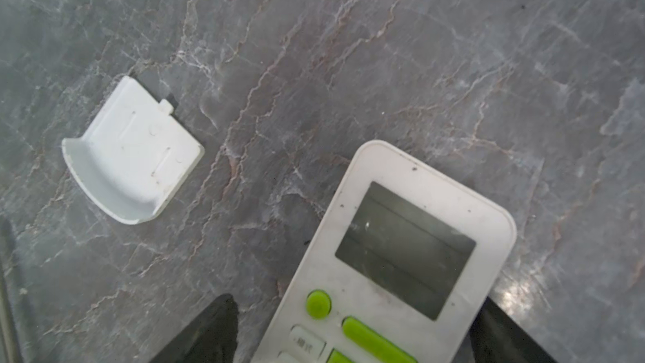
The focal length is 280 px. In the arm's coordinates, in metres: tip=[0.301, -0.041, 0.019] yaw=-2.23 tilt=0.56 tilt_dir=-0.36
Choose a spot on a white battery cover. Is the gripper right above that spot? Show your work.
White battery cover: pixel (131, 154)
Spot straight below the gripper: (349, 313)
Gap right in the picture ≈ -0.096 m
Gap up in the picture ≈ 0.054 m
Picture right, in the arm's axes = (cos(yaw), sin(yaw)) = (cos(-2.23), sin(-2.23)) = (-0.612, -0.790)
Picture up, in the arm's axes = (-sin(yaw), cos(yaw)) = (0.790, -0.612)
Move = gap right * picture right + gap up * picture up = -0.096 * (-0.612, -0.790) + 0.054 * (0.790, -0.612) = (0.101, 0.043) m
Target = tip + move = (0.301, -0.041) + (0.101, 0.043) = (0.402, 0.002) m
Distance to move = sqrt(0.101^2 + 0.043^2) = 0.110 m
Lined up (within 0.02 m)? 0.110 >= 0.02, so no
